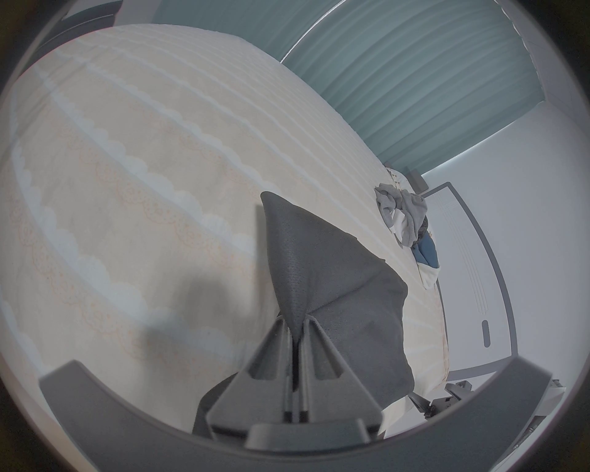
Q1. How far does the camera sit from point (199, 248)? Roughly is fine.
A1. approx. 10 cm

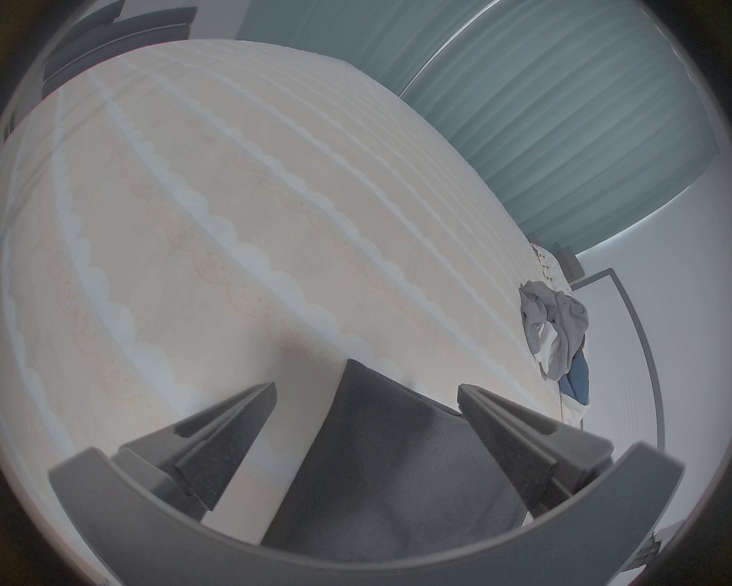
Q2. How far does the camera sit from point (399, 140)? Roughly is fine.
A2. approx. 34 cm

